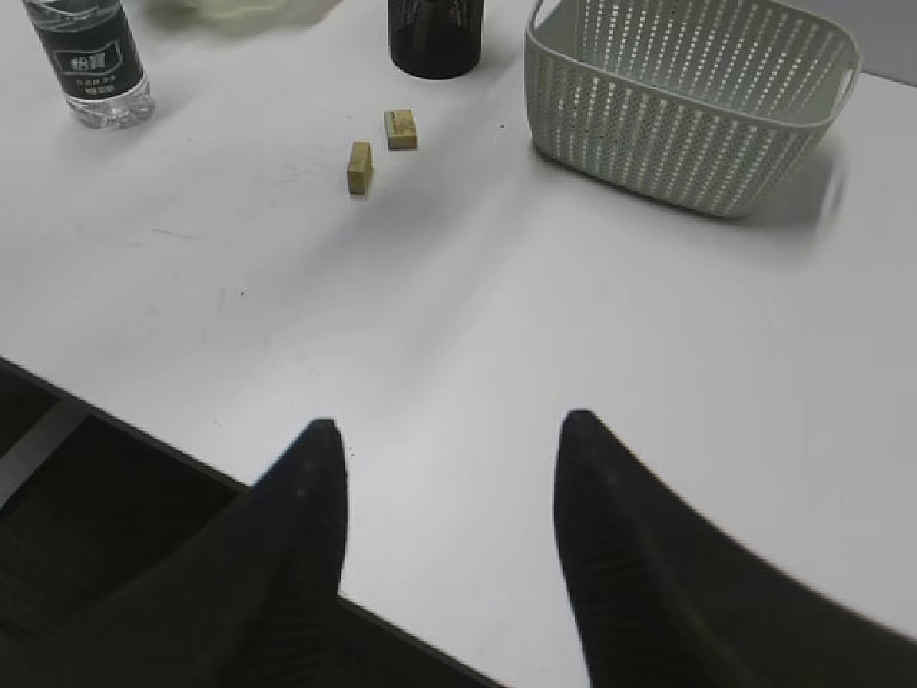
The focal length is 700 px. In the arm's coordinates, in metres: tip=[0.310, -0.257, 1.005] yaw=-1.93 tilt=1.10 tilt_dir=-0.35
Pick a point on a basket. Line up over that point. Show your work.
Basket: at (689, 103)
Spot straight below the gripper: below the image
Gap right in the image ≈ 0.145 m
Gap up in the image ≈ 0.303 m
Image right, in the arm's axes = (cos(yaw), sin(yaw)) = (cos(-1.93), sin(-1.93)) = (-0.352, -0.936)
Image up, in the arm's axes = (-sin(yaw), cos(yaw)) = (0.936, -0.352)
Move = gap right × image right + gap up × image up = 0.145 × (-0.352, -0.936) + 0.303 × (0.936, -0.352) = (0.233, -0.242) m
New position = tip + move = (0.310, -0.257) + (0.233, -0.242) = (0.543, -0.499) m
Length of the move = √(0.233² + (-0.242)²) = 0.336 m
Already lined up (within 0.02 m)? 0.336 ≥ 0.02, so no
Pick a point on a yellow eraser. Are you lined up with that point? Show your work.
Yellow eraser: at (399, 121)
Spot straight below the gripper: below the image
Gap right in the image ≈ -0.036 m
Gap up in the image ≈ 0.386 m
Image right, in the arm's axes = (cos(yaw), sin(yaw)) = (cos(-1.93), sin(-1.93)) = (-0.352, -0.936)
Image up, in the arm's axes = (-sin(yaw), cos(yaw)) = (0.936, -0.352)
Move = gap right × image right + gap up × image up = -0.036 × (-0.352, -0.936) + 0.386 × (0.936, -0.352) = (0.374, -0.102) m
New position = tip + move = (0.310, -0.257) + (0.374, -0.102) = (0.684, -0.359) m
Length of the move = √(0.374² + (-0.102)²) = 0.388 m
Lined up (within 0.02 m)? 0.388 ≥ 0.02, so no
